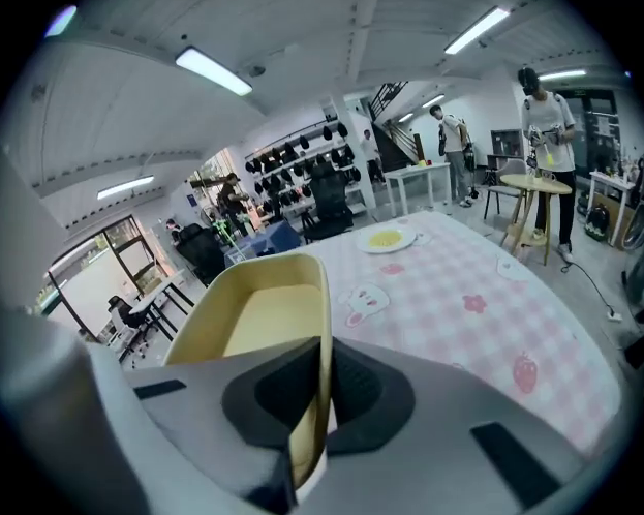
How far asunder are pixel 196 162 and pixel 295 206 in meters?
3.00

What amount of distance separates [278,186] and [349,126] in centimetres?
185.1

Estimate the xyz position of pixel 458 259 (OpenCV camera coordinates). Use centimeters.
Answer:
(27.7, 0.2, 25.8)

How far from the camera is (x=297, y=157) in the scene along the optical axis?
266.2cm

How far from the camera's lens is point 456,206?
215.8 cm

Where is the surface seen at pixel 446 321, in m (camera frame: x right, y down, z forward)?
(0.176, 0.090, 0.178)

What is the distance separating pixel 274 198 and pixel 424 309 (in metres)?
2.89

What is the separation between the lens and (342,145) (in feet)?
7.98

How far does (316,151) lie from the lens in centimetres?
259.7

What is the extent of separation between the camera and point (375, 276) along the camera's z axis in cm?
31.3

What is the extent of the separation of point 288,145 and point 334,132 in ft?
2.87

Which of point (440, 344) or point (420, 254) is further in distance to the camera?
point (420, 254)

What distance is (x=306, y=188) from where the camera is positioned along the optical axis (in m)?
2.92

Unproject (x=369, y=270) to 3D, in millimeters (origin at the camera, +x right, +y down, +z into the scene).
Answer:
(105, 29, 337)

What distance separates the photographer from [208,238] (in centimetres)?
187.8

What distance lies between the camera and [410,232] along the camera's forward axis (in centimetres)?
39.7

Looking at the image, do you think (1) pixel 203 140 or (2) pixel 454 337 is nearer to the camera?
(2) pixel 454 337

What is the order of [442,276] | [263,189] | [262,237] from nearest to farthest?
[442,276], [262,237], [263,189]

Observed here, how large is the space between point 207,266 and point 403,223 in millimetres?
2289

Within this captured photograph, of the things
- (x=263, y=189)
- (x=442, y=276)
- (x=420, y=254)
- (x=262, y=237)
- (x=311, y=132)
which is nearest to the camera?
(x=442, y=276)

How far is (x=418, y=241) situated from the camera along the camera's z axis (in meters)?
0.36

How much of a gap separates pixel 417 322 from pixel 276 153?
3327 millimetres

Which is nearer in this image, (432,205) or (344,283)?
(344,283)
